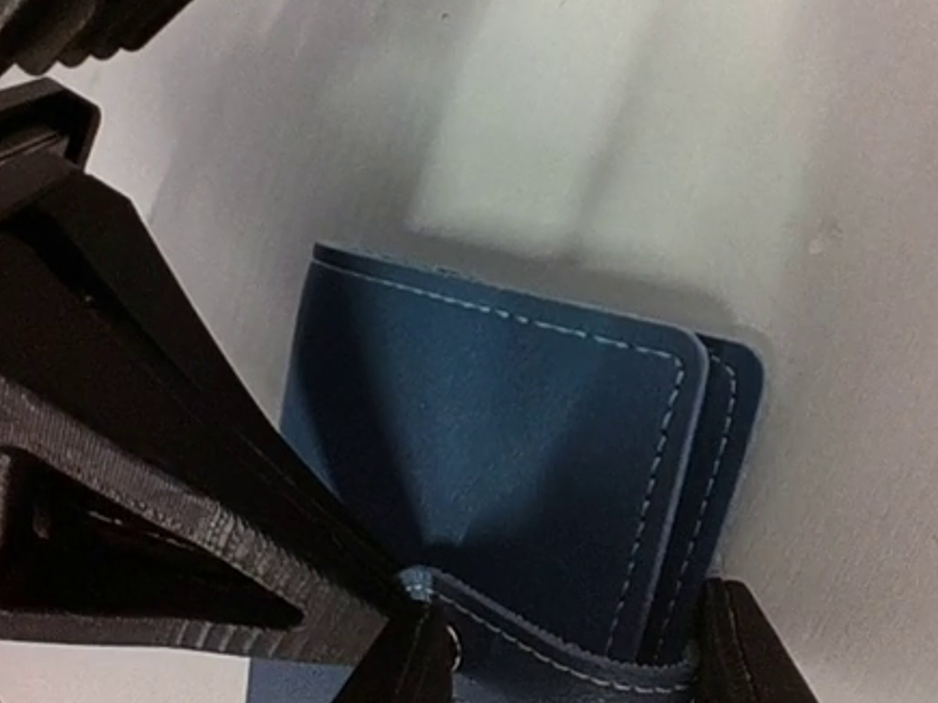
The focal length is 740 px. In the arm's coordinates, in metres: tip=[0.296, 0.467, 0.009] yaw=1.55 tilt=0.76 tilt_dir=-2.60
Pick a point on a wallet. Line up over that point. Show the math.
Wallet: at (538, 449)
Going straight down, the gripper lands at: (553, 633)
Gap right in the image ≈ -0.001 m
Gap up in the image ≈ 0.026 m
Image right, in the arm's axes = (cos(yaw), sin(yaw)) = (cos(1.55), sin(1.55)) = (0.021, 1.000)
Image up, in the arm's axes = (-sin(yaw), cos(yaw)) = (-1.000, 0.021)
Move = gap right · image right + gap up · image up = -0.001 · (0.021, 1.000) + 0.026 · (-1.000, 0.021) = (-0.026, 0.000) m
New position = tip + move = (0.296, 0.467) + (-0.026, 0.000) = (0.270, 0.467) m
Length of the move = √((-0.026)² + 0.000²) = 0.026 m
Lined up before the move (within 0.02 m)? 0.026 ≥ 0.02, so no
